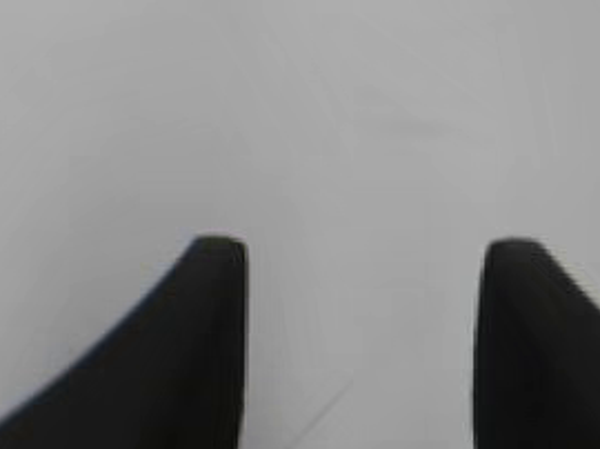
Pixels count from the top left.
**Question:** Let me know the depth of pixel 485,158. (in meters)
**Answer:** About 0.347 meters

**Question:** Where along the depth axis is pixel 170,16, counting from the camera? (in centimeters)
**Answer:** About 36.3 centimeters

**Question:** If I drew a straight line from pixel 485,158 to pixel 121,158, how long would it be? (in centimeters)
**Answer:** About 11.4 centimeters

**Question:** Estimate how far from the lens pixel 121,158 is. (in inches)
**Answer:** About 13.3 inches

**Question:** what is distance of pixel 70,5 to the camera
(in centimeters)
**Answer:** About 36.3 centimeters

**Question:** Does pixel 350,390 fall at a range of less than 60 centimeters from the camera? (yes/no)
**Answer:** Yes

